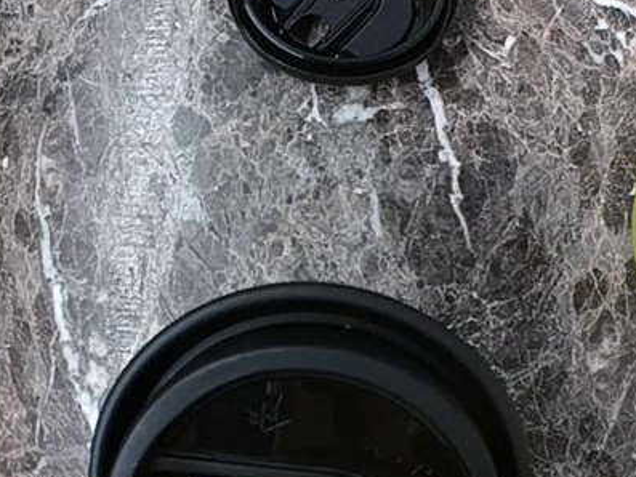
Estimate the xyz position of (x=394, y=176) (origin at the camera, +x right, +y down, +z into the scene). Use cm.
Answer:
(3.0, -2.4, 21.0)

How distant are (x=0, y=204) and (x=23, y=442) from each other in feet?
0.348

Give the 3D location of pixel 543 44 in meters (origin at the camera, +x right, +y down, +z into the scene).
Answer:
(0.096, -0.083, 0.211)

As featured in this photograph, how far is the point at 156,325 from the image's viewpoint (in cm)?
20.9

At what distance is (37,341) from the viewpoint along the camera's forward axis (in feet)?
0.690

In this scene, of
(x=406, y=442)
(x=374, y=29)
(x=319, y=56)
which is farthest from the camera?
(x=374, y=29)

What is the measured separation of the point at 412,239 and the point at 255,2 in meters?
0.109

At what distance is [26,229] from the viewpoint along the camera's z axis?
21.4cm

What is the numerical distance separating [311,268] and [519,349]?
88 millimetres

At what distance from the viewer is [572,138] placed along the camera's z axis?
0.208 meters

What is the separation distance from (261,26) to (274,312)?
0.436ft

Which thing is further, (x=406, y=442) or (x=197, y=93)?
(x=197, y=93)

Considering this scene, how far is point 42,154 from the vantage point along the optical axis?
0.216 metres

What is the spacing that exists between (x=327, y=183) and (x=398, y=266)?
0.137ft

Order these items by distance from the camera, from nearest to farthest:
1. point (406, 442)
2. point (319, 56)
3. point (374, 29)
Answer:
point (406, 442) → point (319, 56) → point (374, 29)

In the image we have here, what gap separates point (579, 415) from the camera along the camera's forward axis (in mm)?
199

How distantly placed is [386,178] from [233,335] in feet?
0.427

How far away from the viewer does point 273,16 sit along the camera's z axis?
20.4cm

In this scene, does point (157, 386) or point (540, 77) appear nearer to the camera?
point (157, 386)

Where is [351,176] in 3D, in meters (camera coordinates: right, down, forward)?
(0.013, -0.024, 0.210)

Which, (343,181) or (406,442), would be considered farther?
(343,181)

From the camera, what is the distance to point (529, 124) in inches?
8.23

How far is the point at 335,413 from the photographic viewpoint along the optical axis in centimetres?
8.4
